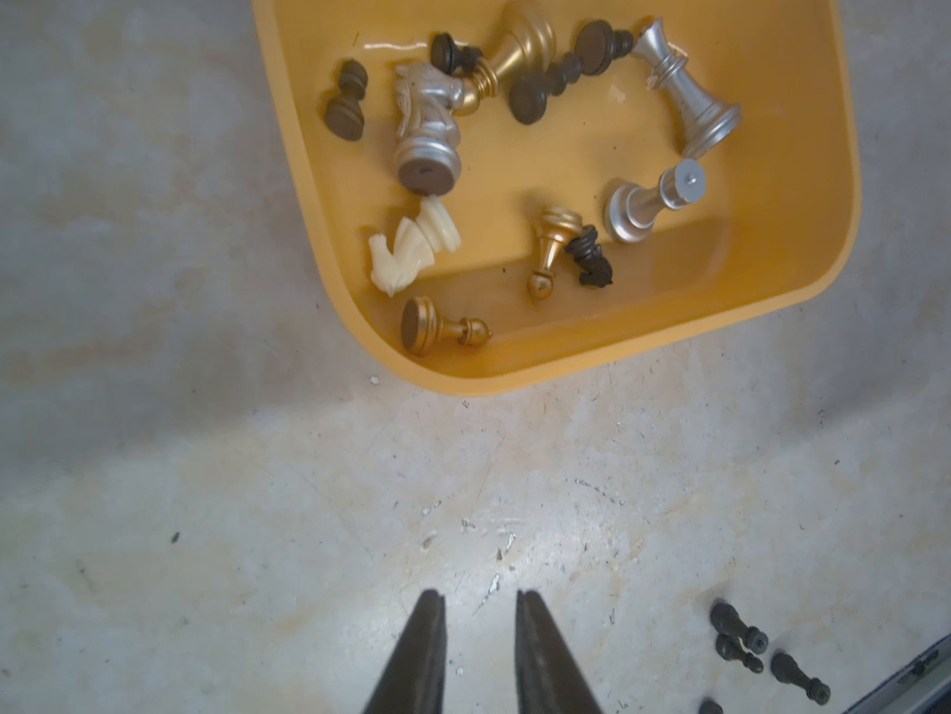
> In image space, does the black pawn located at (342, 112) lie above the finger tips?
yes
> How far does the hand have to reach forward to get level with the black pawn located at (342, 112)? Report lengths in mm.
132 mm
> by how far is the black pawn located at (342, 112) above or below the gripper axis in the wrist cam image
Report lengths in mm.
up by 103 mm
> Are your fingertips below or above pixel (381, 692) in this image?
above
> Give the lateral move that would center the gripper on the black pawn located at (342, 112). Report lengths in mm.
left by 51 mm
